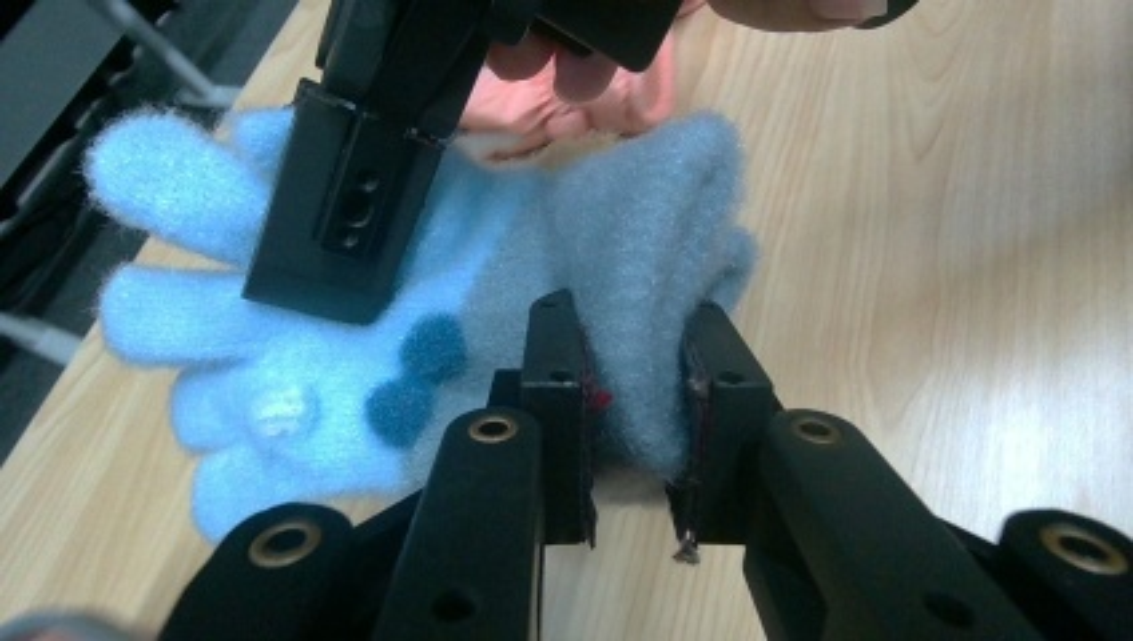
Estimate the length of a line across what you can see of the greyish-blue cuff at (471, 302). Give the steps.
Physical size ≈ 12.4 cm
Edge pixels: (106, 331), (745, 282)
Apparent size = √((745 - 106)² + (331 - 282)²) = 641 px
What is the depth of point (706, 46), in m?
0.325
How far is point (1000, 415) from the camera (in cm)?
20.7
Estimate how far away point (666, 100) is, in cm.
30.2
